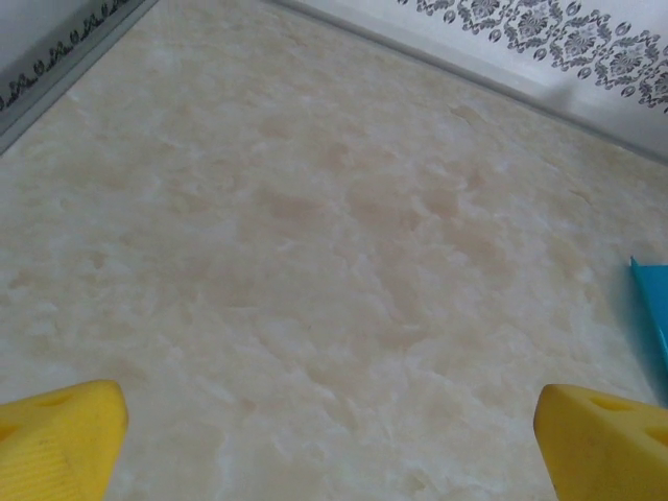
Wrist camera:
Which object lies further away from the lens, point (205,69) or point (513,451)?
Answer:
point (205,69)
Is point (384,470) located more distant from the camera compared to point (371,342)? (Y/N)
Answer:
N
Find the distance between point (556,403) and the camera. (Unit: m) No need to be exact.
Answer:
0.09
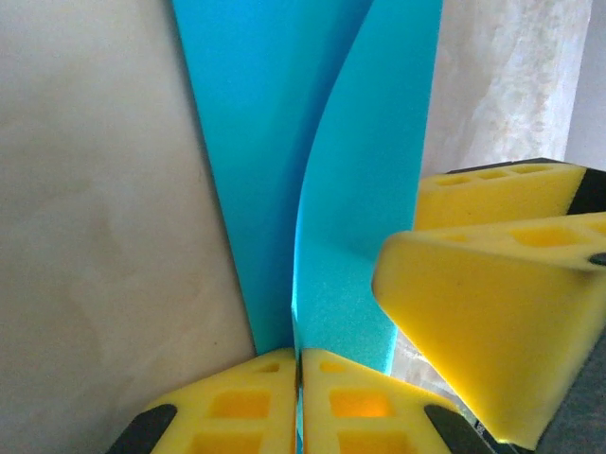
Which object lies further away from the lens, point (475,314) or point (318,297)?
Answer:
point (318,297)
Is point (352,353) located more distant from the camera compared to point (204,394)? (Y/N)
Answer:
Y
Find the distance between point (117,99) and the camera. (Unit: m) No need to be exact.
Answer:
0.05
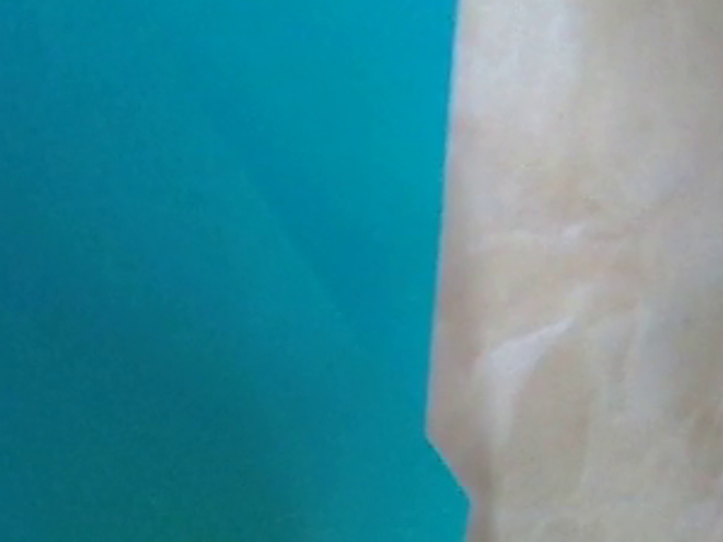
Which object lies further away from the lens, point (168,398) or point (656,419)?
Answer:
point (656,419)
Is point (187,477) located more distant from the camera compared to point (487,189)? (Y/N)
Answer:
N
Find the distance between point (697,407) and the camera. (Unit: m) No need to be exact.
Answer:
0.16
